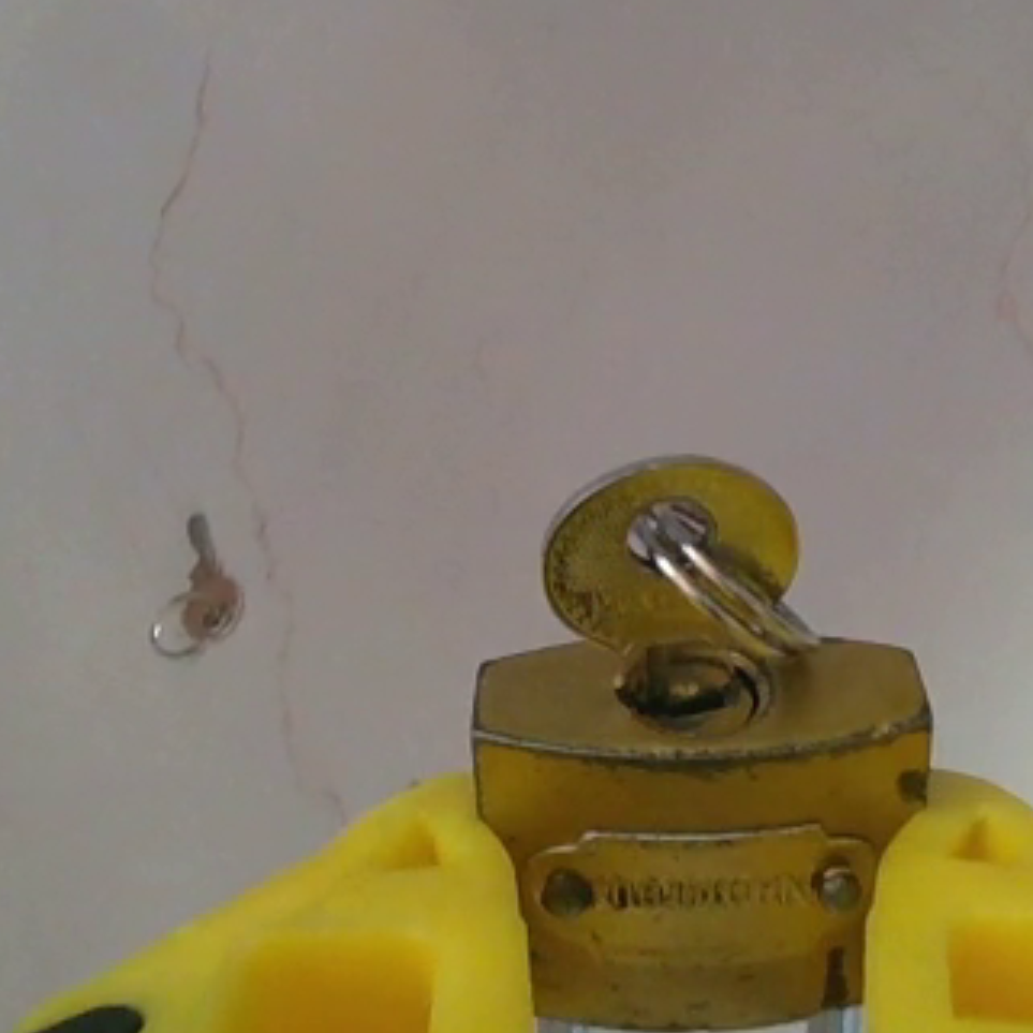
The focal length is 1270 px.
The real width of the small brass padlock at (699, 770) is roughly 3 centimeters.
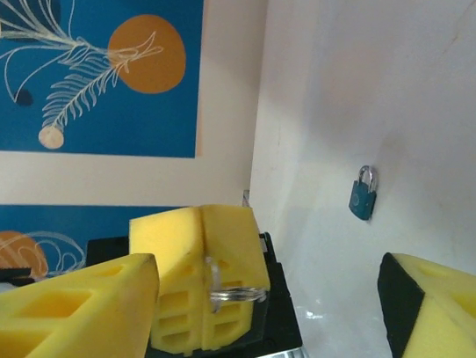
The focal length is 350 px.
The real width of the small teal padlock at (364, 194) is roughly 2 centimeters.
